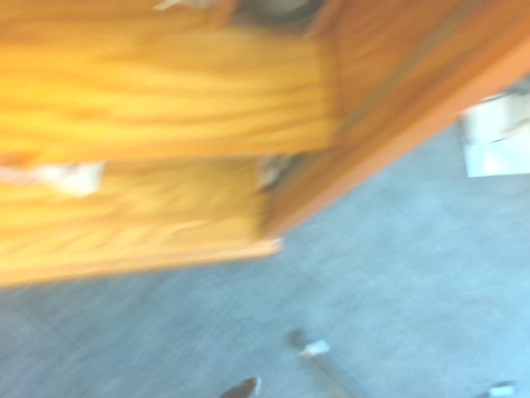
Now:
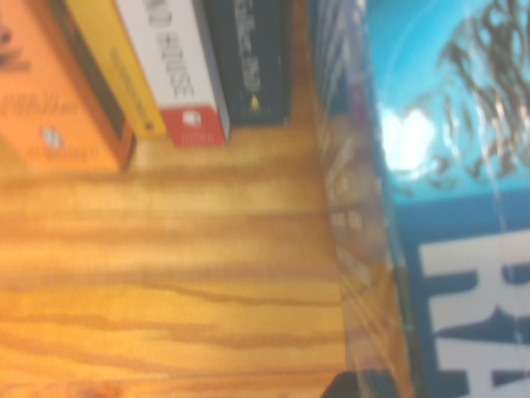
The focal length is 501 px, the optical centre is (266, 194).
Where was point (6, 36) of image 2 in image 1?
out of view
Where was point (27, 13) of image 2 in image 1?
out of view
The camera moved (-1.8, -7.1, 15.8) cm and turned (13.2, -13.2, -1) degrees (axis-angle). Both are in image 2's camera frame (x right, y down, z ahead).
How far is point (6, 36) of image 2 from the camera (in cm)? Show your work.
In image 1: out of view, so can't triangulate
Estimated depth ~ 13.1 cm
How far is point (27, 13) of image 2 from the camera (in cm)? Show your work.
In image 1: out of view, so can't triangulate
Estimated depth ~ 12.6 cm
